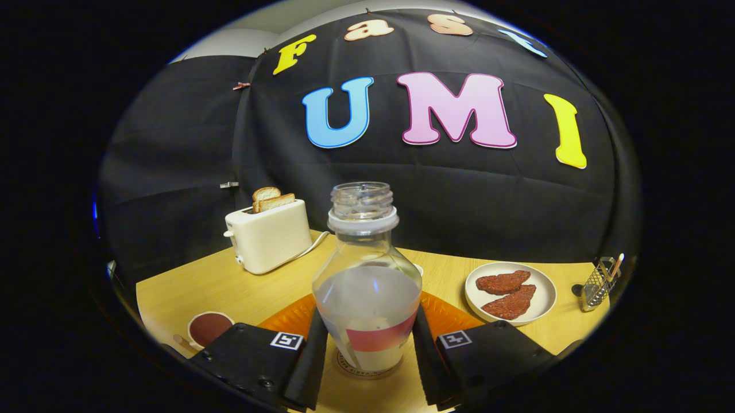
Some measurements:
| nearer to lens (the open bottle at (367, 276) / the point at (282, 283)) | open bottle at (367, 276) |
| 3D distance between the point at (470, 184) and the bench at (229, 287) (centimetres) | 70 |
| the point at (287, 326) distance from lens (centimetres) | 8 |
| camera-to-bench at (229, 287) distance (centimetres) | 32 |
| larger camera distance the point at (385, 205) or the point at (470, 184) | point at (470, 184) |
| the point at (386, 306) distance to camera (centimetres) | 8 |
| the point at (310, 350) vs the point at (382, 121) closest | point at (310, 350) |
